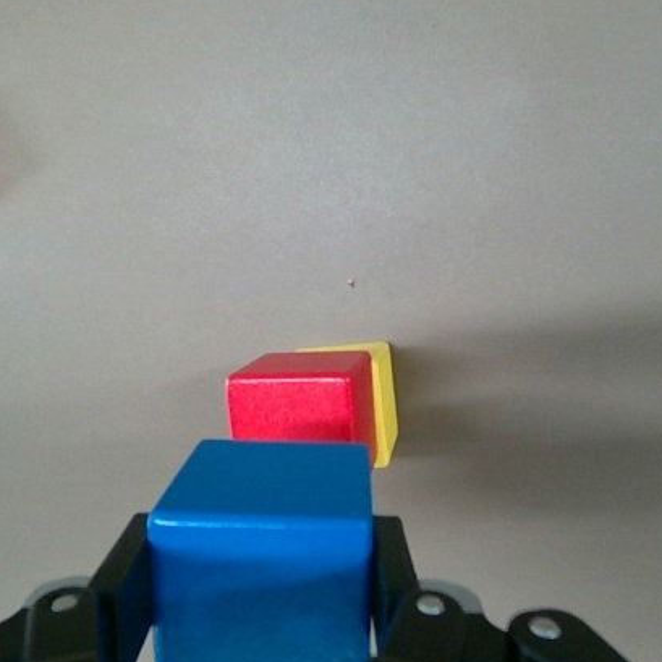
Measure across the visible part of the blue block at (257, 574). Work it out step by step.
Real size ≈ 4.8 cm
Endpoints: (152, 574), (369, 574)
Apparent size = 369 − 152 = 217 px
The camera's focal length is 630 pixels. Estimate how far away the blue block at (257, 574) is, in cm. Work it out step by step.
Depth = focal length × real size / apparent size = 630 × 4.8 / 217 = 13.9 cm
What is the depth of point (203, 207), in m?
0.34
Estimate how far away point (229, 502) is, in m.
0.14
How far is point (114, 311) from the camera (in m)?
0.36
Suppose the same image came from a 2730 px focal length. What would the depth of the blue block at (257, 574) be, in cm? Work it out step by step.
Depth = focal length × real size / apparent size = 2730 × 4.8 / 217 = 60.4 cm
